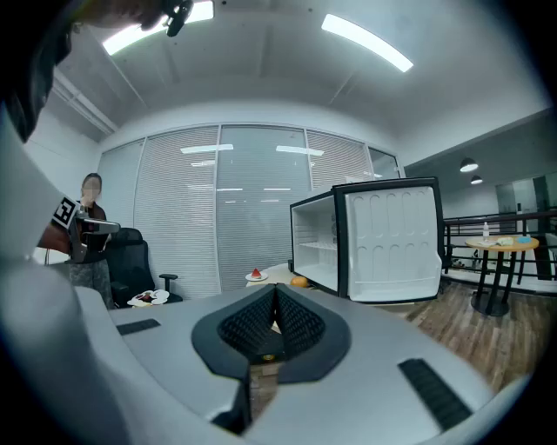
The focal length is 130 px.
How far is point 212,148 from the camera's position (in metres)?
1.362

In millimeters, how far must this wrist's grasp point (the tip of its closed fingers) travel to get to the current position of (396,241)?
499

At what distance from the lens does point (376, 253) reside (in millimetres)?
401

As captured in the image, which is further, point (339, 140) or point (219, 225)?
point (339, 140)

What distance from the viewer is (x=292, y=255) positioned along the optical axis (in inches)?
33.63

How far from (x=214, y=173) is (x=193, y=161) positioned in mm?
325

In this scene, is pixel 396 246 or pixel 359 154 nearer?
pixel 396 246

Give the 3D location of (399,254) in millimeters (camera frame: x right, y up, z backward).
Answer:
(426, -120, -361)

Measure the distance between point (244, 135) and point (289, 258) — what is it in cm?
159.8

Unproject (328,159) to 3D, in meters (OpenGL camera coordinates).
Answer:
(0.681, 0.830, -1.635)

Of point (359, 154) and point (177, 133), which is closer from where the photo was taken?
point (177, 133)

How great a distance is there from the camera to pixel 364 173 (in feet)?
5.692

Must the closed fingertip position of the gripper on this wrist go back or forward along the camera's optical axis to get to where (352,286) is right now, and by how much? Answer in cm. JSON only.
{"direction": "forward", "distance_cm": 28.5}

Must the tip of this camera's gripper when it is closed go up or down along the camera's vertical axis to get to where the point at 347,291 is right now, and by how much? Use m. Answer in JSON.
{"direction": "down", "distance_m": 0.219}

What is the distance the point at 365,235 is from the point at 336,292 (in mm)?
280

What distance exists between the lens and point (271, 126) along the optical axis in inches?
59.64

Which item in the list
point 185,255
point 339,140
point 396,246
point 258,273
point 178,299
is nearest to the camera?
point 396,246

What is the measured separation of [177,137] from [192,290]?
1.892m

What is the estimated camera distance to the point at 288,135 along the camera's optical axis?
1559mm

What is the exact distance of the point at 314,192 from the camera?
72.7 centimetres

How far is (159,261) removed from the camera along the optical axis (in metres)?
1.161

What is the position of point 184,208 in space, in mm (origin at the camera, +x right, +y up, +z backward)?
(-1025, 134, -1265)

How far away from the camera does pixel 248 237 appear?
1377 millimetres

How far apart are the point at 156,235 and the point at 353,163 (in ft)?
9.072

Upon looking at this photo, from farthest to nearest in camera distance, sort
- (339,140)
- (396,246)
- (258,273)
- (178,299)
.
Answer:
1. (339,140)
2. (178,299)
3. (258,273)
4. (396,246)

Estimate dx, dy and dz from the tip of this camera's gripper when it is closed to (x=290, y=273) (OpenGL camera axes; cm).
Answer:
(9.4, -33.9, -82.3)

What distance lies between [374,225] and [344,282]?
0.782 ft
